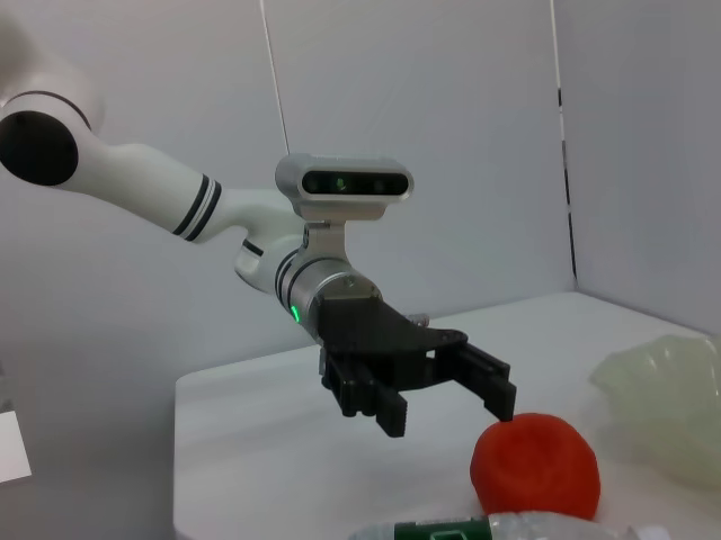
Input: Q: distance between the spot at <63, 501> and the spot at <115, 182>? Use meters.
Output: 0.563 m
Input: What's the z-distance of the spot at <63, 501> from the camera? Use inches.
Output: 35.6 in
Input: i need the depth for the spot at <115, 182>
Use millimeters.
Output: 535 mm
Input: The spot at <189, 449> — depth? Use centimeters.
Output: 66.3 cm
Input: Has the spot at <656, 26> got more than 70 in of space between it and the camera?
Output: nope
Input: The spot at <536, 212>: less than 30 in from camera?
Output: nope
